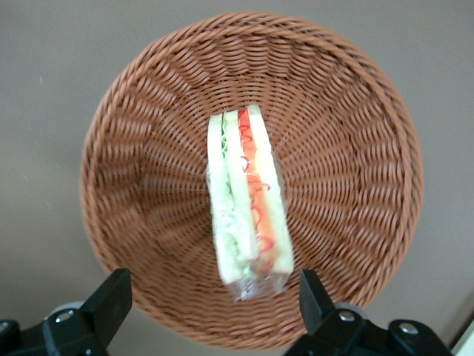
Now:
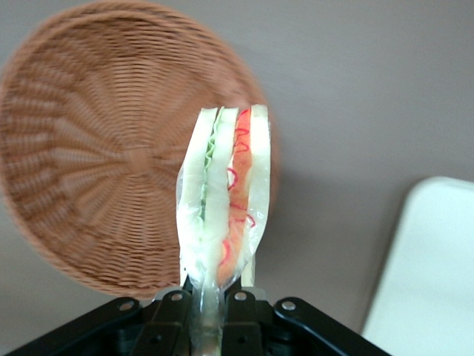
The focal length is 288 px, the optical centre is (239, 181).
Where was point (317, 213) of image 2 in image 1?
[399, 291]
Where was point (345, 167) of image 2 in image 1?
[440, 256]
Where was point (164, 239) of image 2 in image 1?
hidden
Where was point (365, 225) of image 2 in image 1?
[439, 316]
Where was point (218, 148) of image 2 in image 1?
moved
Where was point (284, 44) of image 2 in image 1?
[429, 122]
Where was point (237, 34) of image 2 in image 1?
hidden
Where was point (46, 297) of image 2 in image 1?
[64, 304]
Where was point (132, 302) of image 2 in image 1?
on the gripper
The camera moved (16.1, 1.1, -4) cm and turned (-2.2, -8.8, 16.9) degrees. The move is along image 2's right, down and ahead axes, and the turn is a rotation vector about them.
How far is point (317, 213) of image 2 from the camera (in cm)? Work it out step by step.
In image 1: (399, 291)
Lens distortion: small
With the camera's turn undone = (399, 291) rotated by (2.2, 8.8, -16.9) degrees = (487, 227)
Shift in x = 487 - 317 = 170 px
Pixels from centre = 487 - 239 = 248 px
Depth = (focal length * move right - pixels from centre * move ahead) / shift = (288 * 16.1 - 248 * (-4)) / 170 = (4636.8 - (-992)) / 170 = 5628.8 / 170 = 33.1 cm
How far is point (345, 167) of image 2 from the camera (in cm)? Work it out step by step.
In image 1: (440, 256)
Lens distortion: small
With the camera's turn undone = (440, 256) rotated by (2.2, 8.8, -16.9) degrees = (527, 177)
Shift in x = 527 - 345 = 182 px
Pixels from centre = 527 - 239 = 288 px
Depth = (focal length * move right - pixels from centre * move ahead) / shift = (288 * 16.1 - 288 * (-4)) / 182 = (4636.8 - (-1152)) / 182 = 5788.8 / 182 = 31.8 cm
